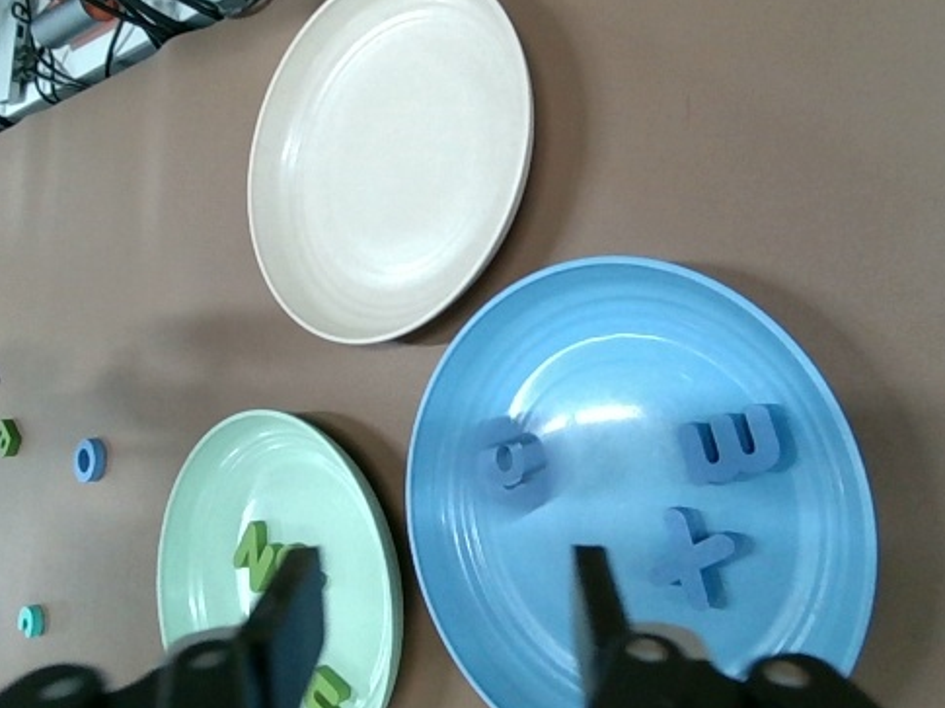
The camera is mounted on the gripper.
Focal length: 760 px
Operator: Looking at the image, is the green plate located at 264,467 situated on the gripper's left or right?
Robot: left
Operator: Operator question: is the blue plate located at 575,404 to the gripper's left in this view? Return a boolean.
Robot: false
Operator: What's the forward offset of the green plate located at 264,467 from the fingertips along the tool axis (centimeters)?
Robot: approx. 27.8 centimeters
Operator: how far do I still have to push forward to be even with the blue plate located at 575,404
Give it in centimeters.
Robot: approx. 16.4 centimeters
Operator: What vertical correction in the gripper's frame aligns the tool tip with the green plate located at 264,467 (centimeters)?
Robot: down: 6.8 centimeters
